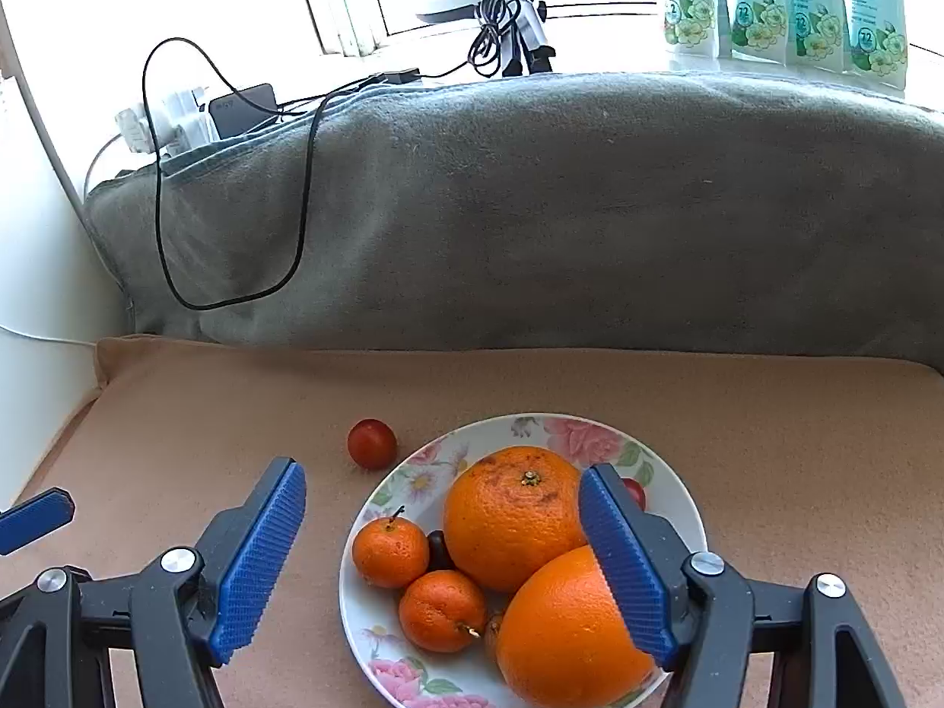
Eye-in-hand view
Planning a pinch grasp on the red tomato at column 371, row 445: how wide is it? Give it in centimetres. 3.3 centimetres.
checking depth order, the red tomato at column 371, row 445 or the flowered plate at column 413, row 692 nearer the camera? The flowered plate.
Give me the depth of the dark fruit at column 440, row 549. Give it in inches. 8.6 inches.
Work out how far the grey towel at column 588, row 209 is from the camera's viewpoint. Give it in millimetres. 234 millimetres.
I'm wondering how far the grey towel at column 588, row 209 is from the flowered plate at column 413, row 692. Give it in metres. 0.252 metres.
